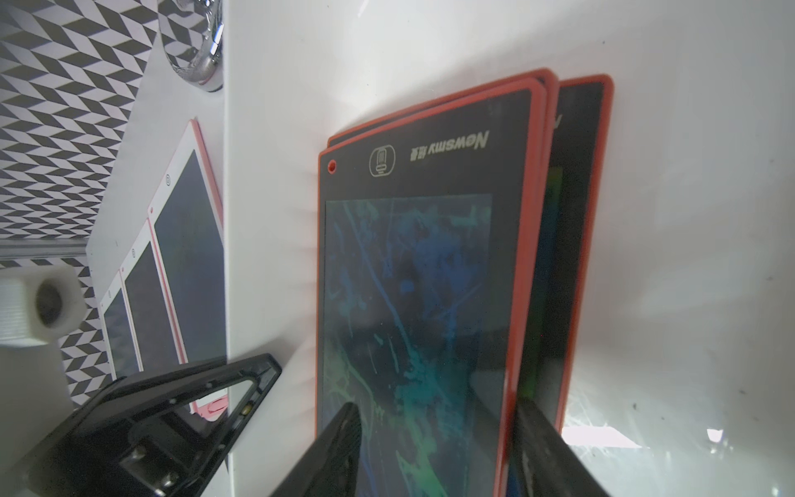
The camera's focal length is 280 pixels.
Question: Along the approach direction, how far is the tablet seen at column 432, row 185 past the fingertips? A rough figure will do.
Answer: I'd say 4 cm.

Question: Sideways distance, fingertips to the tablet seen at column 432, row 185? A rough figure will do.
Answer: About 1 cm to the right.

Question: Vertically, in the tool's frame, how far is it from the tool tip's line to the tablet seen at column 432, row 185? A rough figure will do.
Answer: You need 6 cm up.

